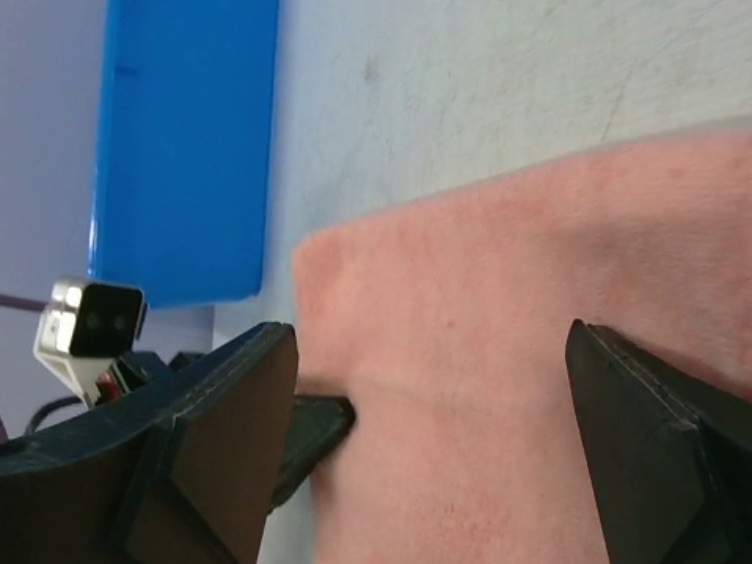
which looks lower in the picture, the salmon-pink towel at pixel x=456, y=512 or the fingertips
In the picture, the salmon-pink towel at pixel x=456, y=512 appears lower than the fingertips.
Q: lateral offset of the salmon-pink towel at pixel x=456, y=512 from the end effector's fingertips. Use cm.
Measured left/right from the fingertips, the salmon-pink towel sits 1.1 cm right.
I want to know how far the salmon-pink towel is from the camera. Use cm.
The camera sees the salmon-pink towel at a depth of 20.6 cm.
